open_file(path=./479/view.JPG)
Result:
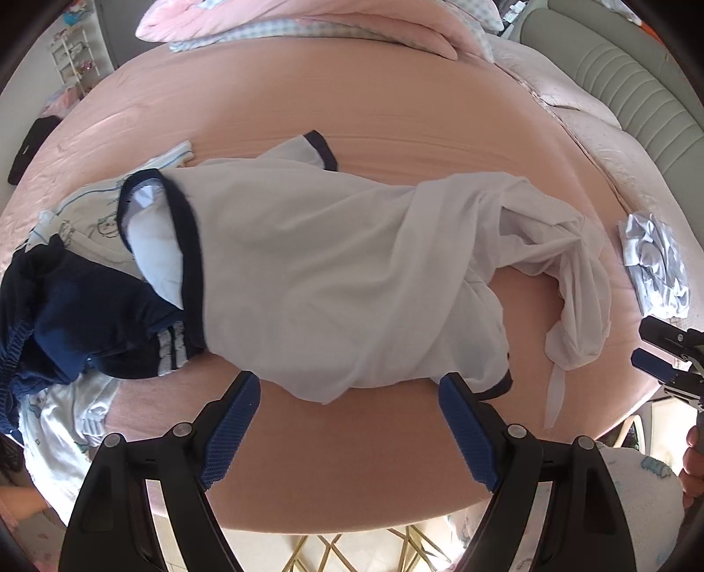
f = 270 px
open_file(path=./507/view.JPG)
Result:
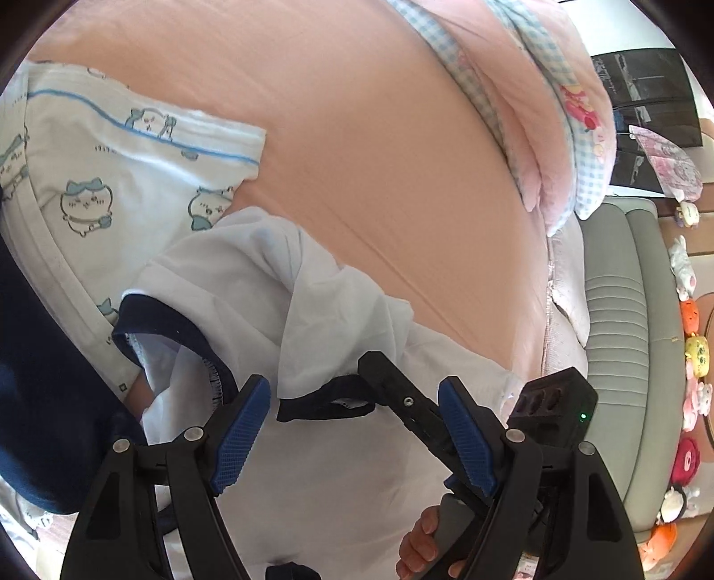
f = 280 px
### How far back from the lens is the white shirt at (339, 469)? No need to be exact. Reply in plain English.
The camera is 18 centimetres from the white shirt at (339, 469).

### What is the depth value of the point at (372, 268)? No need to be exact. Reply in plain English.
I'd estimate 22 centimetres.

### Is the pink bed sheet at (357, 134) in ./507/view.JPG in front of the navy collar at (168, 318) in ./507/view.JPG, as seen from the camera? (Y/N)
N

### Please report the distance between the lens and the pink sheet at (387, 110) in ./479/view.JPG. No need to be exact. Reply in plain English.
30 centimetres from the camera.

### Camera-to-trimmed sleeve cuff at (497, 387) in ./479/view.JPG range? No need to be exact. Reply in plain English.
Somewhere near 16 centimetres.

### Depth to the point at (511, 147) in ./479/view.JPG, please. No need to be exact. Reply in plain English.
30 centimetres from the camera.

